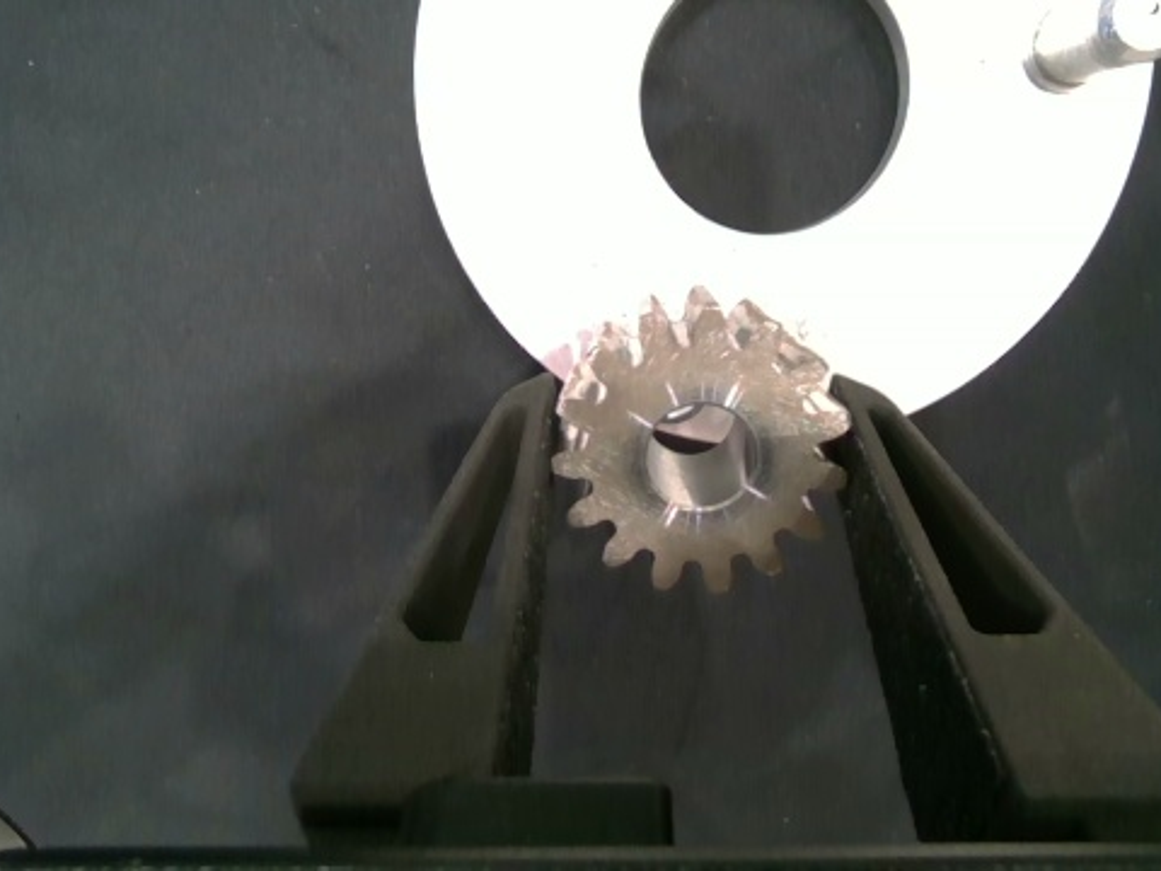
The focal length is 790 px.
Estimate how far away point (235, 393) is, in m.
0.177
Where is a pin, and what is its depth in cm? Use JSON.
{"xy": [1092, 39], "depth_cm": 12.2}
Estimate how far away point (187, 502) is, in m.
0.186
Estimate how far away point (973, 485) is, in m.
0.170
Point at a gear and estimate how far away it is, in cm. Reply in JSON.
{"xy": [697, 460], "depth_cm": 11.3}
